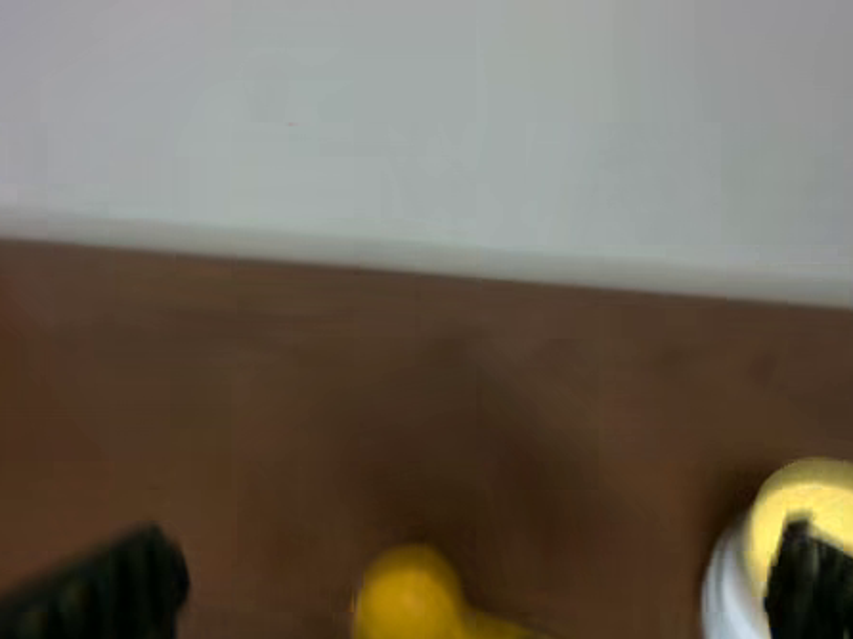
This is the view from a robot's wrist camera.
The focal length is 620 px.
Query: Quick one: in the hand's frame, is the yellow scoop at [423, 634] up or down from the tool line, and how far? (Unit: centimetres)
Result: Down 24.7cm.
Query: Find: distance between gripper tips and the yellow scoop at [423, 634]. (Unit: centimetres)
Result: 31.2cm.
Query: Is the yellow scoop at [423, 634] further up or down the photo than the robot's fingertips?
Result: Down.
